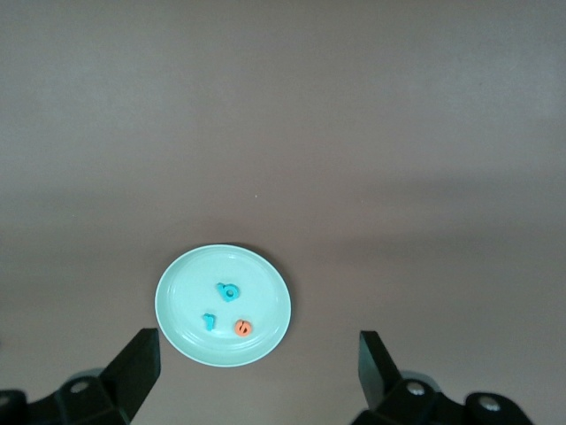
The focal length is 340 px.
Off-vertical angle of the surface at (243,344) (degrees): 66°
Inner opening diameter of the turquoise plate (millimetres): 186 mm
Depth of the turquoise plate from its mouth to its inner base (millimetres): 21 mm
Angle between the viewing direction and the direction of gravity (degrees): 14°
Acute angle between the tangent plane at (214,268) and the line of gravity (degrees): 87°
